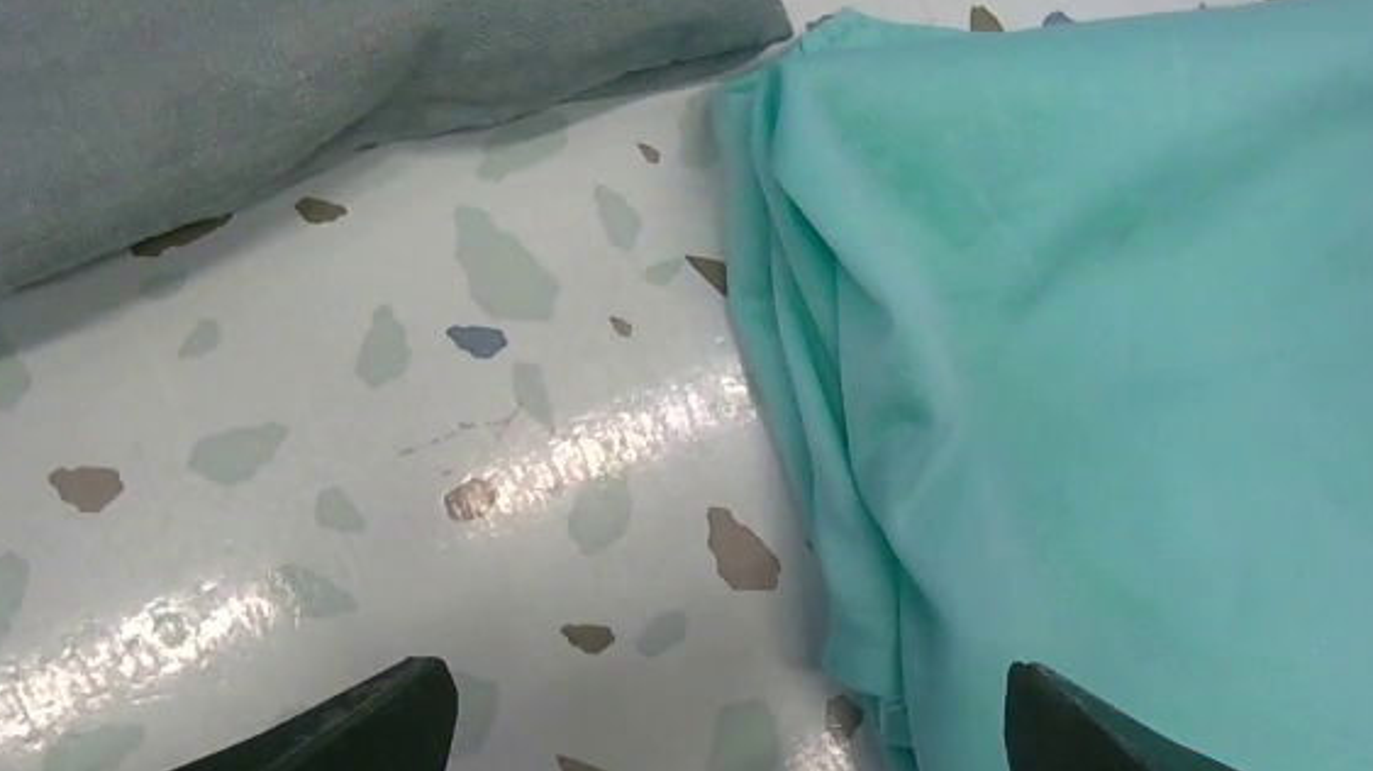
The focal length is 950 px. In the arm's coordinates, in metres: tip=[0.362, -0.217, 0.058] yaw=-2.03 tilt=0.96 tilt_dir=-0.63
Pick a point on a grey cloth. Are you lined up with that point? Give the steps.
Grey cloth: at (174, 74)
Where the gripper would land if it went straight down: (679, 669)
Offset right in the picture ≈ -0.090 m
Offset up in the picture ≈ 0.098 m
Picture right, in the arm's axes = (cos(yaw), sin(yaw)) = (cos(-2.03), sin(-2.03)) = (-0.443, -0.896)
Picture up, in the arm's axes = (-sin(yaw), cos(yaw)) = (0.896, -0.443)
Move = offset right × picture right + offset up × picture up = -0.090 × (-0.443, -0.896) + 0.098 × (0.896, -0.443) = (0.128, 0.037) m
Target = tip + move = (0.362, -0.217) + (0.128, 0.037) = (0.490, -0.180) m
Distance to move = √(0.128² + 0.037²) = 0.133 m
Lined up (within 0.02 m)? 0.133 ≥ 0.02, so no
